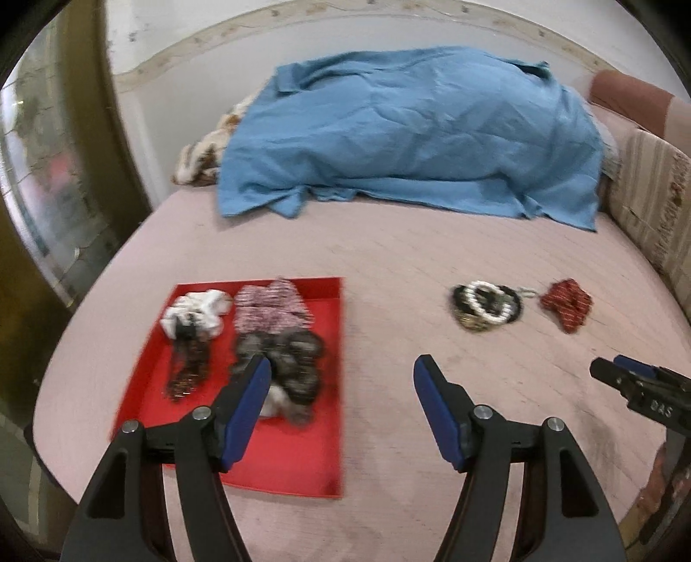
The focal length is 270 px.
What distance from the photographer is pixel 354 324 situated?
30.8cm

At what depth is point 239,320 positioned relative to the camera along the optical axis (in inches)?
11.11

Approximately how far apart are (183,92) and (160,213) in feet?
1.752

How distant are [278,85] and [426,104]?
0.447 m

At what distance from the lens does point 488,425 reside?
0.065 metres

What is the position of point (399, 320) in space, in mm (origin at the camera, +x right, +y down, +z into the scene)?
(66, 36, 308)

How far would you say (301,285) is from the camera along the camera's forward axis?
317 millimetres

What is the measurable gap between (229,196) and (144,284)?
0.261 meters

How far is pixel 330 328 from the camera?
0.300 meters

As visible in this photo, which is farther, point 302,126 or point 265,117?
point 265,117

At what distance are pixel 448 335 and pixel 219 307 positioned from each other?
0.903ft

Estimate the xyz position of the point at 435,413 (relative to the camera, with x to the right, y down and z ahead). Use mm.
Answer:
(33, 44, 82)

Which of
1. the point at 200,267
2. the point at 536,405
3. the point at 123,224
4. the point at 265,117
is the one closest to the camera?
the point at 536,405

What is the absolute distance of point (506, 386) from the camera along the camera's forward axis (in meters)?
0.231

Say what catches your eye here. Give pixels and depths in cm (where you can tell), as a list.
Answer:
- glass door (48, 186)
- white scrunchie (197, 309): 28.6 cm
- grey furry scrunchie (294, 363): 21.0 cm
- striped cushion (652, 203)
- red scrunchie (566, 305): 26.7 cm
- red tray (277, 458): 19.4 cm

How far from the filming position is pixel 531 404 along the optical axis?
20.9 centimetres

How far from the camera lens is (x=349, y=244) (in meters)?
0.421

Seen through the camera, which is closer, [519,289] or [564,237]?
[519,289]
